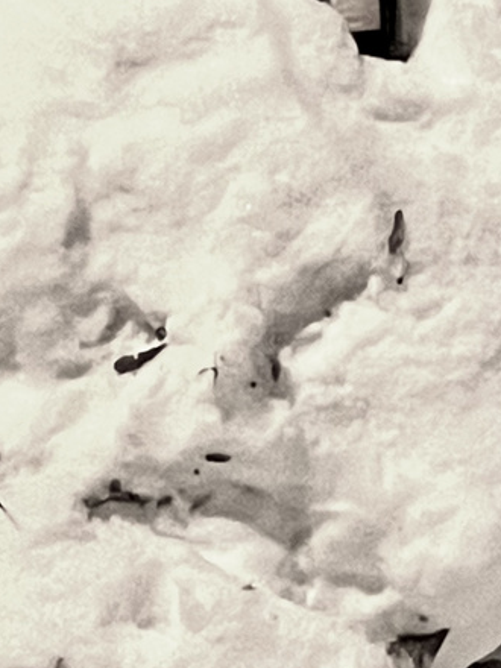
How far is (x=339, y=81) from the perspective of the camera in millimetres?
2049

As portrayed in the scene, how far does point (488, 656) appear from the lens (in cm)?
222

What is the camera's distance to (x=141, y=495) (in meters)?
1.99

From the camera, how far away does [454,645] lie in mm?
2070

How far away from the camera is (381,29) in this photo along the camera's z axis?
212cm

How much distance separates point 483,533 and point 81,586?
1.35 ft

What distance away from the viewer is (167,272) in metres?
2.00

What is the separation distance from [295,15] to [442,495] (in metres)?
0.53

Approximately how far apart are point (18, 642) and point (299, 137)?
58 cm

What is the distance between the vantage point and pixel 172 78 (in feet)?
6.60

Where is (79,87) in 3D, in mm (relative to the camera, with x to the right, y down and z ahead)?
(-177, -256, 2009)

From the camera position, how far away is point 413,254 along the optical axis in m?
2.02

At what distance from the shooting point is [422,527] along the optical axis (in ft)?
6.57

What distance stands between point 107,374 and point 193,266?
14 centimetres

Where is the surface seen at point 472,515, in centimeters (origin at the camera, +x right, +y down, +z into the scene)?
(23, 18, 200)

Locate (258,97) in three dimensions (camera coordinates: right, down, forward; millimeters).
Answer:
(9, -245, 2009)

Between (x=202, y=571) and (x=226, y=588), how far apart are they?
3 cm

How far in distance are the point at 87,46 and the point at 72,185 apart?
0.15 meters
